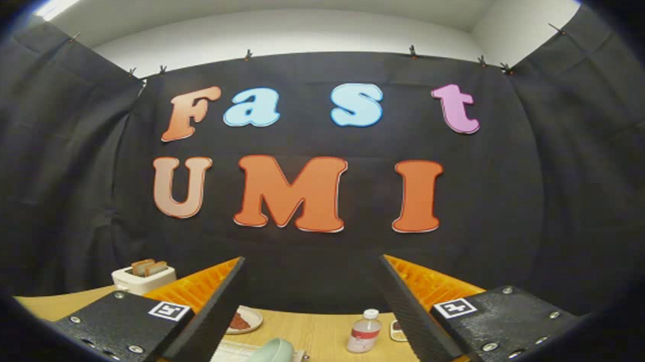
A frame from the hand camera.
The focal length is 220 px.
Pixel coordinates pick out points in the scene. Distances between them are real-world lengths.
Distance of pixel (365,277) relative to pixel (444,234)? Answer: 27.3 centimetres.
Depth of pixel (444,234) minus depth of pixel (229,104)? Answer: -9.2 centimetres.
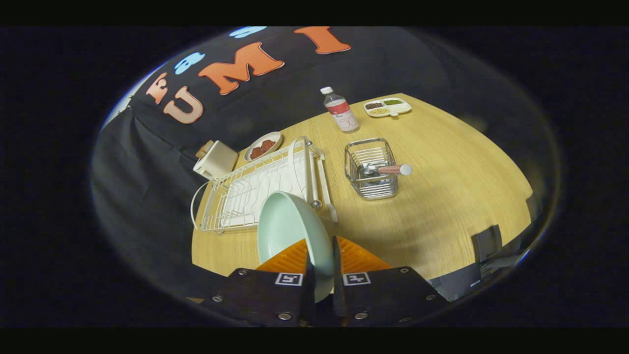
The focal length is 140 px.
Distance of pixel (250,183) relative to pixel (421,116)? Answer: 61.0 centimetres.
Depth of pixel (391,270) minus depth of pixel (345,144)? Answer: -28.6 centimetres.
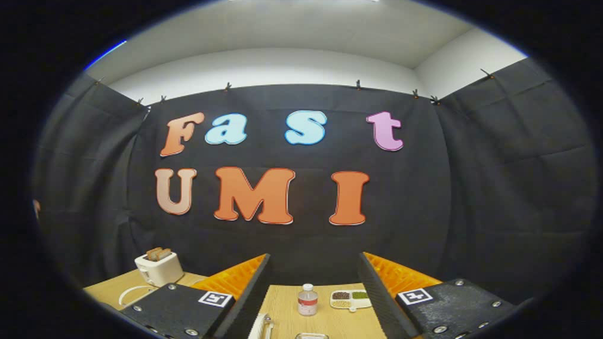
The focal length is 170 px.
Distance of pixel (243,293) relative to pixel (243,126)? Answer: 66.4 centimetres.
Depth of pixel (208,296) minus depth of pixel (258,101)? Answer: -60.8 centimetres.
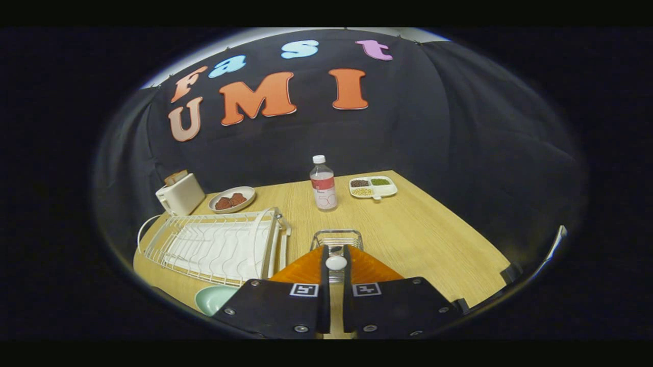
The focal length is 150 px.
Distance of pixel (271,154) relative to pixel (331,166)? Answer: 25.3 centimetres.
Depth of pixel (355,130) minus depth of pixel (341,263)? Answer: 41.3 centimetres.
